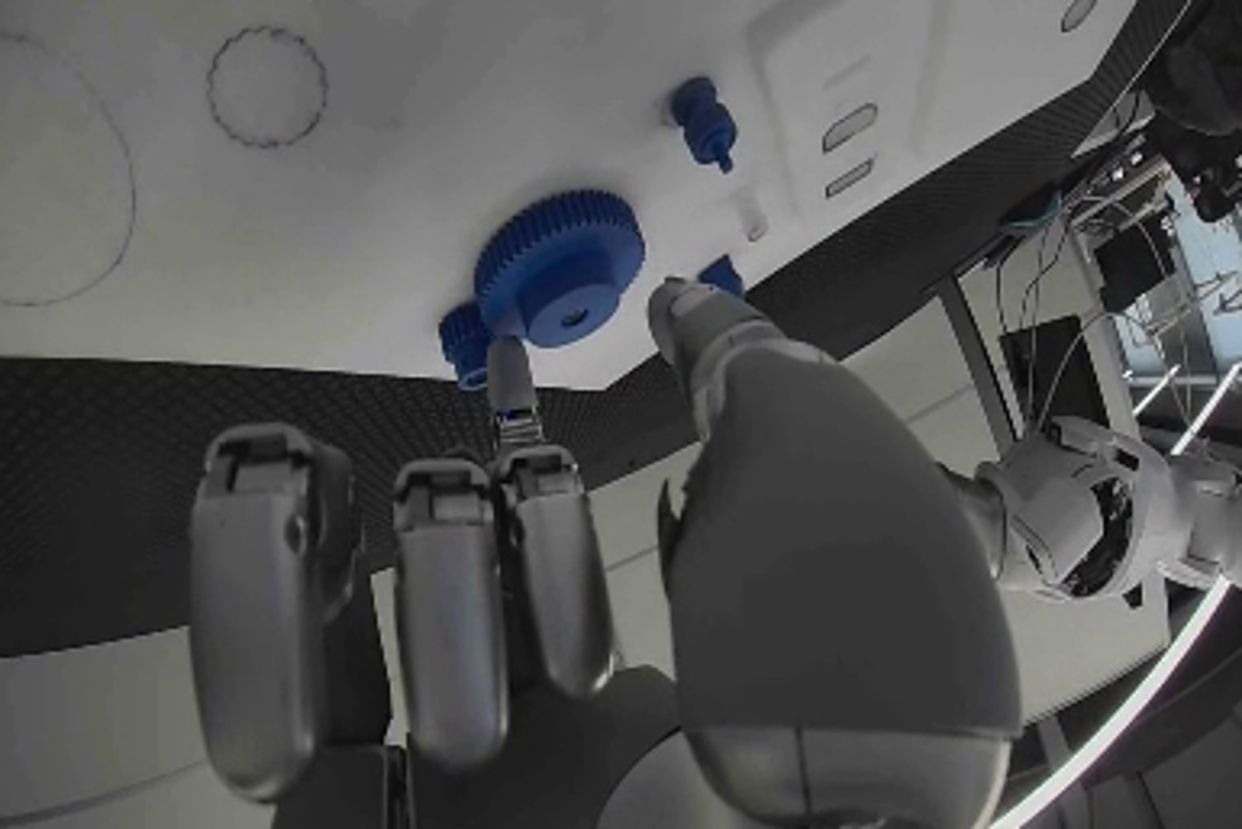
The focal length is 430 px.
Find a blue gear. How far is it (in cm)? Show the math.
Pixel: (553, 275)
Opposite edges: (479, 297), (645, 241)
Size in pixels = sqrt((645 - 479)^2 + (297 - 241)^2) = 175 px
Actual size ≈ 5.8 cm
Depth = focal length * actual size / size in pixels = 430 * 5.8 / 175 = 14.3 cm
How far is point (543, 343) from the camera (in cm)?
15.5
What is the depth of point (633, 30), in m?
0.086
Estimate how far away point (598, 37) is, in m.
0.084
